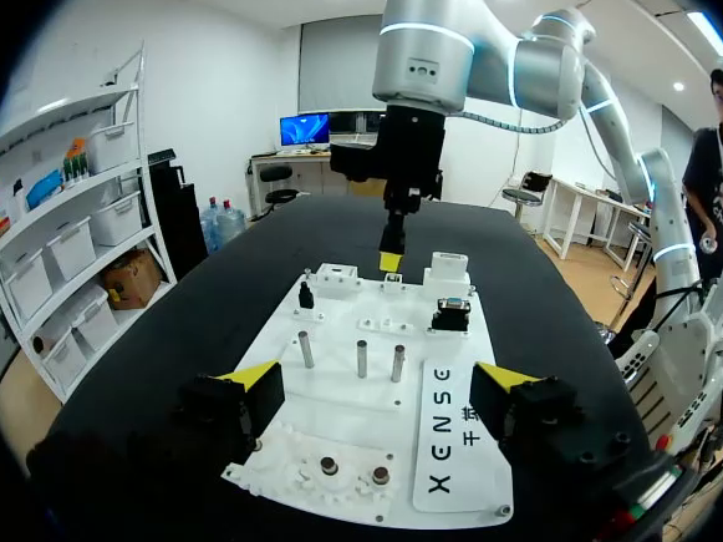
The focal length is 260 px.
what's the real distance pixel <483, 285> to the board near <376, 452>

11.4 inches

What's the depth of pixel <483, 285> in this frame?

14.2 inches

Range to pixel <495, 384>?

3.2 inches

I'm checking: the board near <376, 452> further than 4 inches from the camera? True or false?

true

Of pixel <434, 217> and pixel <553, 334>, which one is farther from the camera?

pixel <434, 217>

